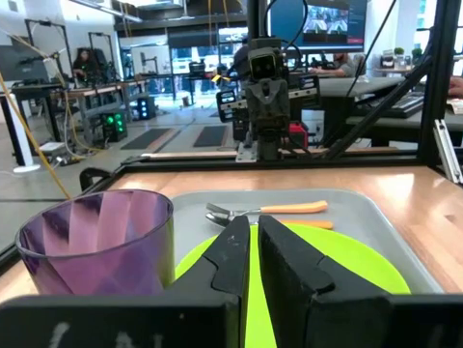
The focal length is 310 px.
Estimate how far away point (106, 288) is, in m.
0.164
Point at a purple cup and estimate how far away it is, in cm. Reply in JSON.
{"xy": [73, 231], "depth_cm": 22.2}
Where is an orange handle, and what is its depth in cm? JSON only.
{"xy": [315, 207], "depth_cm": 51.9}
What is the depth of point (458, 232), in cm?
45.3
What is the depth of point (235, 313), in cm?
4.5
